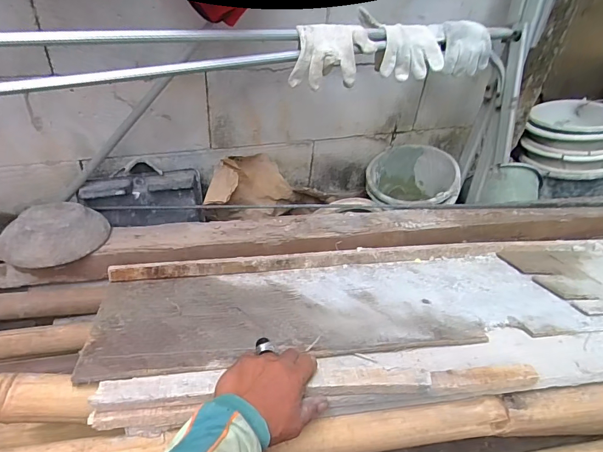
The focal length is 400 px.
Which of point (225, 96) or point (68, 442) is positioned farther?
point (225, 96)

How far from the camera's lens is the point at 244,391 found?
17.63 inches

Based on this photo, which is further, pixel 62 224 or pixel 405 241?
pixel 405 241

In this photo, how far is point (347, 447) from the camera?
522 mm

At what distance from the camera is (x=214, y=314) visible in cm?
68.9

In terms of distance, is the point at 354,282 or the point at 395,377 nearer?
the point at 395,377

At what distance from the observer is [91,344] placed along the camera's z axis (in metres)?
0.591

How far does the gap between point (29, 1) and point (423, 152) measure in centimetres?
103.6

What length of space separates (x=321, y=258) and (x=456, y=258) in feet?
1.122

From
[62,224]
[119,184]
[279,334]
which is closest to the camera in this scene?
[279,334]

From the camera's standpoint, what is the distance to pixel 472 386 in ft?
1.829

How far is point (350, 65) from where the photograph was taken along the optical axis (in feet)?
2.562

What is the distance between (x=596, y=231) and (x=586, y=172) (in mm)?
286

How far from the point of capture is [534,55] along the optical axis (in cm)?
122.4

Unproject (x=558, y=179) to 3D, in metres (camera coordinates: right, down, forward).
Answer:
(0.837, -0.153, 1.330)

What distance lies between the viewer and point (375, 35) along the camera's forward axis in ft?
2.696

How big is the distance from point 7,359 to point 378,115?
3.493 feet

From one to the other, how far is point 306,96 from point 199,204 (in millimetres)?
392

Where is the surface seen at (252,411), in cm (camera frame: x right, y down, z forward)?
(-5.4, 20.0, 42.6)

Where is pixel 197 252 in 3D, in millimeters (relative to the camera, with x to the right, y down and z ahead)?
(-227, 57, 854)

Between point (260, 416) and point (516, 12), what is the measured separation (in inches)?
39.59

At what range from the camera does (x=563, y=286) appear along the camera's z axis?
0.858 m

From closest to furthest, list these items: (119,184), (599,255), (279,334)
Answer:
(279,334), (119,184), (599,255)
